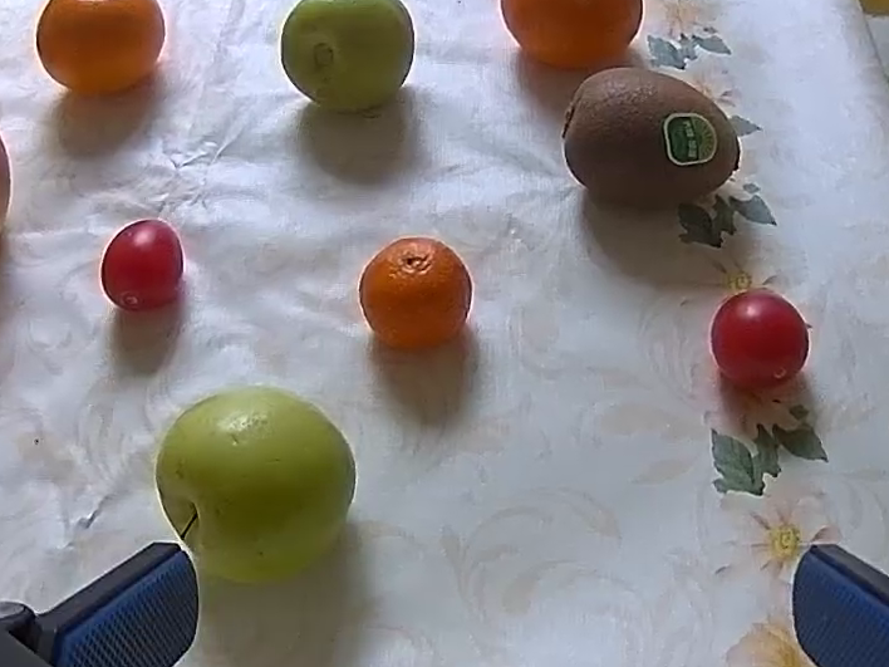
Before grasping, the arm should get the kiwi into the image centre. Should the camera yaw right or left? Right
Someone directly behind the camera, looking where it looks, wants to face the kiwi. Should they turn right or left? Right
